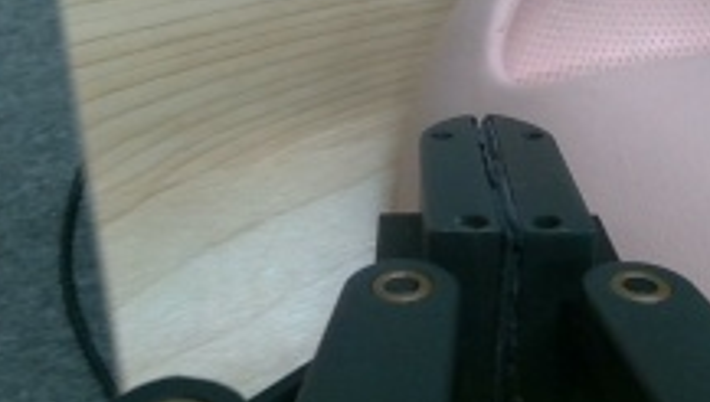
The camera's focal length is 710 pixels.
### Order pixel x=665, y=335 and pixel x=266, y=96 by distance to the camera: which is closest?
pixel x=665, y=335

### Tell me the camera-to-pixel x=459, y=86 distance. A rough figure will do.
0.15 m

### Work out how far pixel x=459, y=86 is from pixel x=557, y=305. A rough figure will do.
0.07 m

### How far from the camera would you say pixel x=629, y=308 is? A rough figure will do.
0.07 m

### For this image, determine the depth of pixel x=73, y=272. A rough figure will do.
0.78 m

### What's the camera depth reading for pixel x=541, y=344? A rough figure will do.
0.08 m

